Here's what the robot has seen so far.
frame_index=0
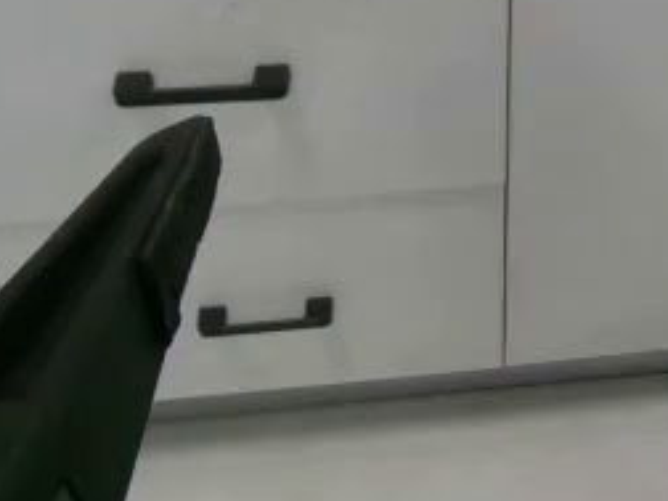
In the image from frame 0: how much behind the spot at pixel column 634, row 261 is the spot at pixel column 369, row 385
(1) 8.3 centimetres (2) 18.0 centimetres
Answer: 2
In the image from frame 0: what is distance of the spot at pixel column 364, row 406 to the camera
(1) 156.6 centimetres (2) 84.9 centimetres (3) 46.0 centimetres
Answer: 2
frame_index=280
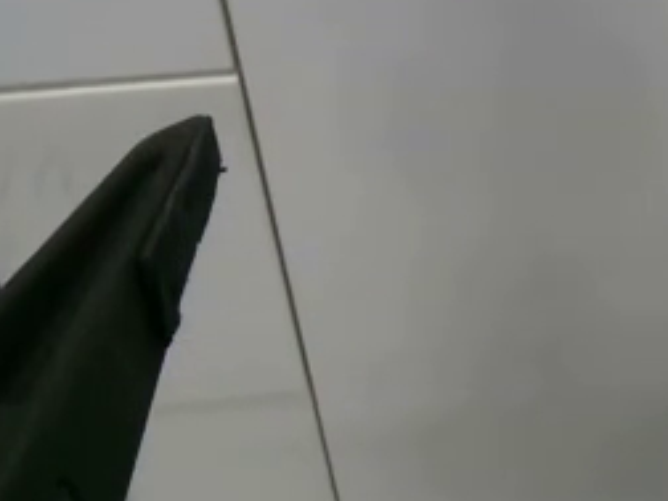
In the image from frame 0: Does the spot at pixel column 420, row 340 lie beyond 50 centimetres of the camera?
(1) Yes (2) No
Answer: 1
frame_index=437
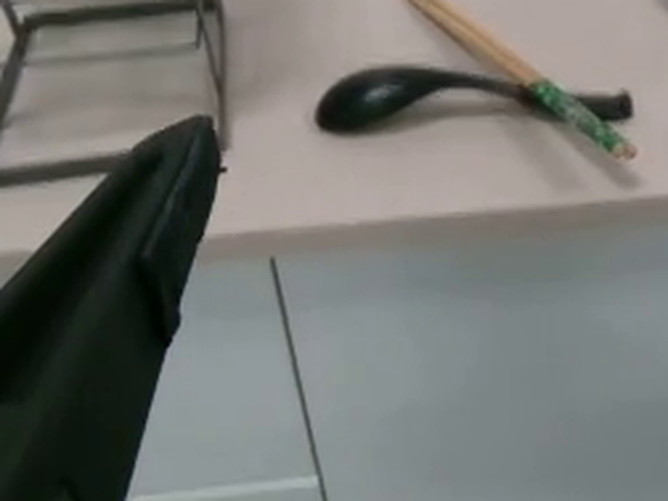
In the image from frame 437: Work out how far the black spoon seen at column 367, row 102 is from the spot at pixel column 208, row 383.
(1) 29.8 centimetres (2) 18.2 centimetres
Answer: 2
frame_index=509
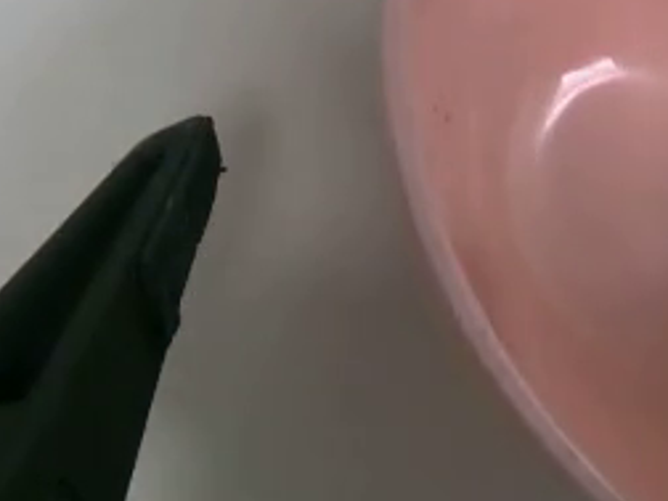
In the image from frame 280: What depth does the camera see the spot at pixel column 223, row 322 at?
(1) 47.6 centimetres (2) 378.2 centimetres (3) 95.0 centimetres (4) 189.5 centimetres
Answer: 1
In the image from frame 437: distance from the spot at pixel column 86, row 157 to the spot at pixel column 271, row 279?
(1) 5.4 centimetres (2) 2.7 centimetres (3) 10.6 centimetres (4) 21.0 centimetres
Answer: 3
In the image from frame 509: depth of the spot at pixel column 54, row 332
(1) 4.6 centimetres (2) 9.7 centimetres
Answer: 2
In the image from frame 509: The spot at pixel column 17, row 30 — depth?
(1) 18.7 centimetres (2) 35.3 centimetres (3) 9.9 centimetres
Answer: 1
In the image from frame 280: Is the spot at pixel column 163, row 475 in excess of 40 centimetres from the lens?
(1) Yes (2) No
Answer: 1
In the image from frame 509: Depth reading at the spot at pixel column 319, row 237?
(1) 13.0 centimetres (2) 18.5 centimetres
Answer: 2
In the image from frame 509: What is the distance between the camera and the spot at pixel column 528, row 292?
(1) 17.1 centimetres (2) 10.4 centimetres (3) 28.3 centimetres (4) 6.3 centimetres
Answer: 1
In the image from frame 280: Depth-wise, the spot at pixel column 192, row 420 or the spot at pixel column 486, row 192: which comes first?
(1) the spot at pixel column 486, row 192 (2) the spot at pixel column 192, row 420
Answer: 1
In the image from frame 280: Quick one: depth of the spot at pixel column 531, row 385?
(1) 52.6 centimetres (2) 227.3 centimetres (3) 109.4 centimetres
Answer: 1
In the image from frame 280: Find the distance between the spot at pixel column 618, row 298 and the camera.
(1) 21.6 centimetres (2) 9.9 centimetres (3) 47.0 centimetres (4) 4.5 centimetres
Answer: 3
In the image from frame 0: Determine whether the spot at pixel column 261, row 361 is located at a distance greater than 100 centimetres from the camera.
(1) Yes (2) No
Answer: 2
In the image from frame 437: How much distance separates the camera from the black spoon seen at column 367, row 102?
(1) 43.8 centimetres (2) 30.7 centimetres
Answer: 1
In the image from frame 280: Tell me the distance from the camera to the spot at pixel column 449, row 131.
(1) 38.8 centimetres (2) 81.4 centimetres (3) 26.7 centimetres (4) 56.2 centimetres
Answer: 1
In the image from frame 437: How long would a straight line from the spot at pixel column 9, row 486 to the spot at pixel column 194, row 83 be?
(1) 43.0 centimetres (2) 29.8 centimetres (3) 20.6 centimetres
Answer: 1
